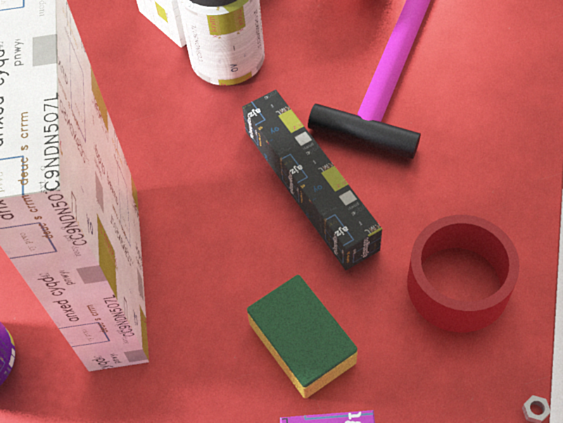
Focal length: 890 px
[request] camera to the spot at pixel [304, 348] distance pls
Give it in cm. Number only.
[reply] 75.2
[request] Is it the nut at [538, 402] or the hammer at [378, 95] that's closer to the camera?
[reply] nut
[request] Which is further off, the box at [312, 180] or the spot at pixel [299, 57]?
[reply] spot at pixel [299, 57]
[request] The spot at pixel [352, 409] or the spot at pixel [112, 96], farther from camera?
[reply] spot at pixel [112, 96]
[request] For this image, determine the depth of the spot at pixel [382, 129]. Give it in cm. Number only.
[reply] 86.9
[request] How much distance separates the camera from the spot at pixel [279, 166]? Give it in cm. Number only.
[reply] 85.4
[request] I'm checking: the spot at pixel [376, 250] further than 40cm from the camera? (yes/no)
[reply] yes
[request] Tell me the distance between the hammer at [378, 95] and the nut at [538, 402]. Give it in cm. Number only.
[reply] 33.4
